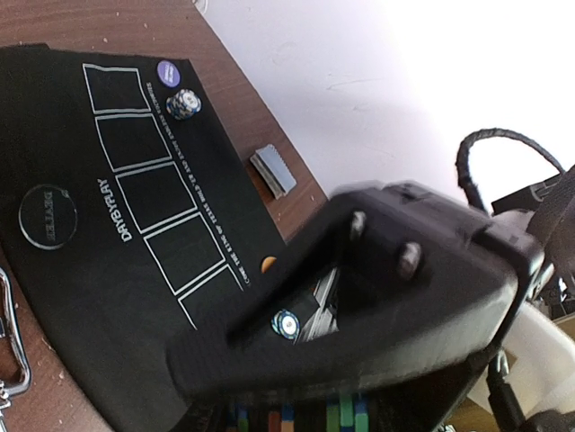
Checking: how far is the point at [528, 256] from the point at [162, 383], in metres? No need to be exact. Best guess: 0.30 metres.
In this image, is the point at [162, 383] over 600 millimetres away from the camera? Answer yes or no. No.
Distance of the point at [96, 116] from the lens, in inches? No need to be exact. The depth is 11 inches.
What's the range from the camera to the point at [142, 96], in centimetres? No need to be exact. It's roughly 36 centimetres from the lens.
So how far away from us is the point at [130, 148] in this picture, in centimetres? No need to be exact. Approximately 32 centimetres.
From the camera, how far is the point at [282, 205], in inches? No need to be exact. About 22 inches from the camera.
